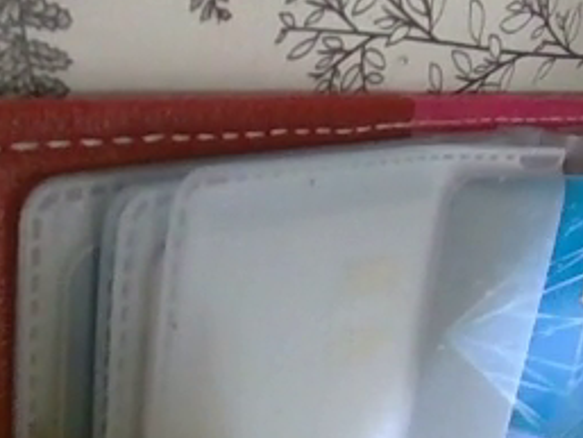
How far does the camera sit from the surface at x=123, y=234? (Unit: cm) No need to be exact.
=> About 7cm
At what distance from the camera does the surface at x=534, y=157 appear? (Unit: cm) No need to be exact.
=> About 11cm
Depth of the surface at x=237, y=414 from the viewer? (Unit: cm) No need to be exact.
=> About 8cm
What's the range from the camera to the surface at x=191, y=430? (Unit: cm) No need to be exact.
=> About 8cm
